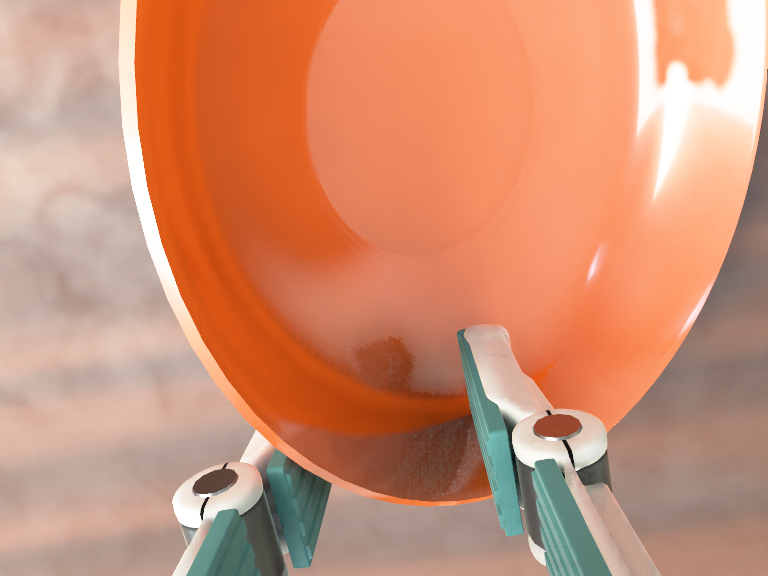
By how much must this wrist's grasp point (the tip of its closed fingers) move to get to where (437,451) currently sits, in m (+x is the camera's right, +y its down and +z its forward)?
(0.010, 0.011, 0.001)

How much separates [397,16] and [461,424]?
11.0 cm

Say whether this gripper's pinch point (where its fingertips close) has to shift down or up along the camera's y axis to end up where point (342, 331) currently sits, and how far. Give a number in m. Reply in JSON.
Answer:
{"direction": "up", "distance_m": 0.020}

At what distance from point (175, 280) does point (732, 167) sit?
0.584 feet

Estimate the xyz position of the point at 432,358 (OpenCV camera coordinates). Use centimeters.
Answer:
(1.4, 2.0, 19.4)

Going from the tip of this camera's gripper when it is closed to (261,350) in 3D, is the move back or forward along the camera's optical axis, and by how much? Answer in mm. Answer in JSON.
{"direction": "back", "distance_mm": 24}

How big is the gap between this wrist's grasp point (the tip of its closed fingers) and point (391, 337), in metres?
0.023

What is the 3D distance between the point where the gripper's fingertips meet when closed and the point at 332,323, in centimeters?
2.8

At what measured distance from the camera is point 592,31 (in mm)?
206

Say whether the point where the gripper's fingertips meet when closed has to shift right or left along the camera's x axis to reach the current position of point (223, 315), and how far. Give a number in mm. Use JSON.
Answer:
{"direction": "left", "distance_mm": 36}

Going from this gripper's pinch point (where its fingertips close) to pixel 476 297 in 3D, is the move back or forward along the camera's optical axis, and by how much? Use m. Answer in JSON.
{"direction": "forward", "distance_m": 0.034}

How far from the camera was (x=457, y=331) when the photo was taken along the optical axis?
0.655ft

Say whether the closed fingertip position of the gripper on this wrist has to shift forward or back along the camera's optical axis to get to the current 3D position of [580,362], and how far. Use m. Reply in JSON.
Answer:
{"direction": "forward", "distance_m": 0.037}

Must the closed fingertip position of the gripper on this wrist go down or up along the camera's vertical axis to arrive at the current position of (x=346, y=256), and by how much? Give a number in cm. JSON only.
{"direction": "up", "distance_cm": 4.0}

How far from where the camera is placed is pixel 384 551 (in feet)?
0.883

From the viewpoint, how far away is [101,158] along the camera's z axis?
228 millimetres

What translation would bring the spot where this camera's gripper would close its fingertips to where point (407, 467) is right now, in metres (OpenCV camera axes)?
(0.002, 0.011, -0.011)

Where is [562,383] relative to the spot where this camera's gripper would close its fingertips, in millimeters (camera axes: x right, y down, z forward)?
(50, -2, 32)

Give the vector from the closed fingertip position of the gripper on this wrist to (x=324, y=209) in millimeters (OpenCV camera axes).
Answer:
(-19, -51, 1)

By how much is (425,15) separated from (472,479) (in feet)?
0.399
